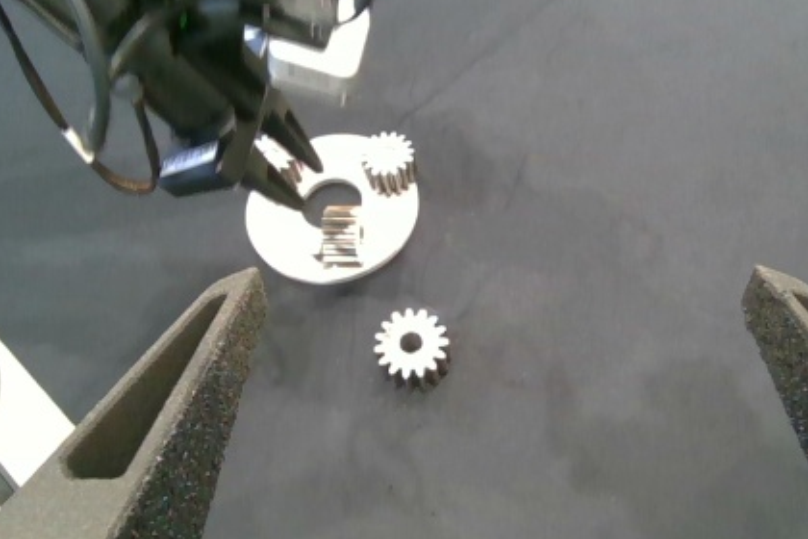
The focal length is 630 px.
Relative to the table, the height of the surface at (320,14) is 19.9 centimetres.
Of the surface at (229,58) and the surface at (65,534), the surface at (229,58) is lower.
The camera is 41.9 centimetres above the table.
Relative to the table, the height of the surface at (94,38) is 22.5 centimetres.
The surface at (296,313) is 0.0 centimetres above the table.
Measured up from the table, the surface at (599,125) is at 0.0 centimetres.
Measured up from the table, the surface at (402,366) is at 1.5 centimetres.
